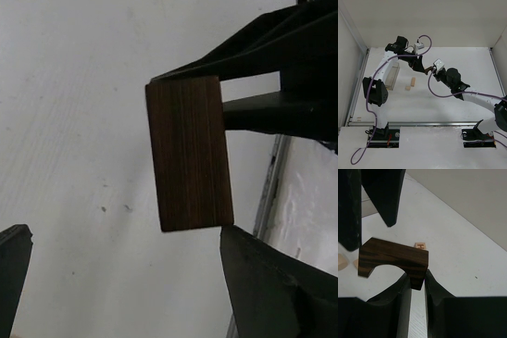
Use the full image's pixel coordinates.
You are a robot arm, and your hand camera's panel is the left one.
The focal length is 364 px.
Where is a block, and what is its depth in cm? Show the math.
Location: (190, 150)
Edges: (181, 80), (197, 228)
Size in the image = √((197 − 181)² + (228 − 80)²) = 149 px
Actual size ≈ 6.0 cm
Depth = focal length × actual size ÷ size in the image = 364 × 6.0 ÷ 149 = 14.7 cm
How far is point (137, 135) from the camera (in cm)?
40.2
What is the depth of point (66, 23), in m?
0.369
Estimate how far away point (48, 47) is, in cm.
35.9
